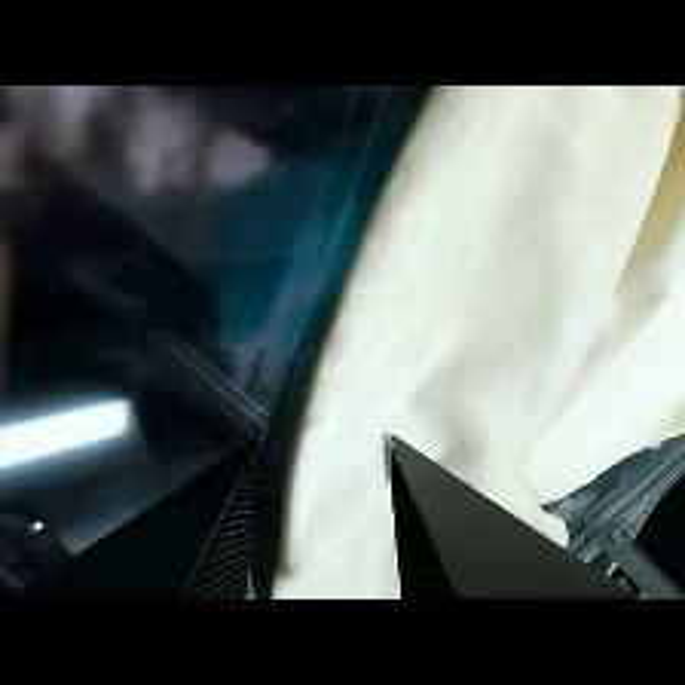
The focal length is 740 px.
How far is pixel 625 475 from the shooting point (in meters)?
0.69

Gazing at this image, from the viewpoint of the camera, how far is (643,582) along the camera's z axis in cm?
59.4

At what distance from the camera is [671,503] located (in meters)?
0.74

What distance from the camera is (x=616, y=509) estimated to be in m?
0.66

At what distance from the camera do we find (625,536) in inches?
24.92
